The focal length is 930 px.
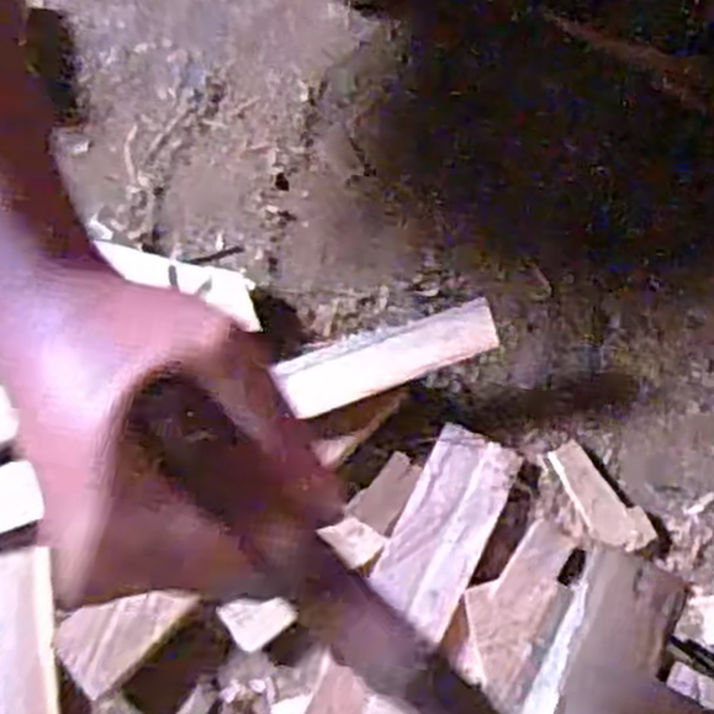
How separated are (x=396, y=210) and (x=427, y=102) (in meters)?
0.084

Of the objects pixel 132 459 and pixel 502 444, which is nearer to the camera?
pixel 132 459

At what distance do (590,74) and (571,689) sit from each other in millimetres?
389

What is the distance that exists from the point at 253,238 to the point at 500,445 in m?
0.227

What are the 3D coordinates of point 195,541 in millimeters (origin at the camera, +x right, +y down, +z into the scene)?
(-45, 53, 300)

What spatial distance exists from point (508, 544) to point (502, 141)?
0.272 m

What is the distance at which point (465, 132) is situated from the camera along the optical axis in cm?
65.1

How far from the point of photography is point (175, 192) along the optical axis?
68.9 centimetres

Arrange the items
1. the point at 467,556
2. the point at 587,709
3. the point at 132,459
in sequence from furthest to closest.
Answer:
the point at 467,556
the point at 587,709
the point at 132,459

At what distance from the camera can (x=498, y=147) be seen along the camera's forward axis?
64.1cm

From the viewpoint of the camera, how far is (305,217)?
26.49 inches

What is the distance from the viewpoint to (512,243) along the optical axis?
63.2cm

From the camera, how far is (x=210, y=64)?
2.354 ft

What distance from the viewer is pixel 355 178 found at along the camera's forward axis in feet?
2.203

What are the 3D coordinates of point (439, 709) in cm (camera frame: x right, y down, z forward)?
(2.8, 10.9, 31.0)

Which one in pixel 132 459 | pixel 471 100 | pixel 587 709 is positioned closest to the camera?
pixel 132 459

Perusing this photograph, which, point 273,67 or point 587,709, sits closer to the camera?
point 587,709

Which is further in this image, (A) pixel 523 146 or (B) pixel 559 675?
(A) pixel 523 146

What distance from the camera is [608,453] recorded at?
1.960ft

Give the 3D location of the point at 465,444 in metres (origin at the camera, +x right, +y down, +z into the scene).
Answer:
(0.072, 0.054, 0.605)

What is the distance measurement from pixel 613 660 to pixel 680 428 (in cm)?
19.5

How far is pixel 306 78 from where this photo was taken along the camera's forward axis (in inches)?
27.43

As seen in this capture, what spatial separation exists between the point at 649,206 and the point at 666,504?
0.647 feet
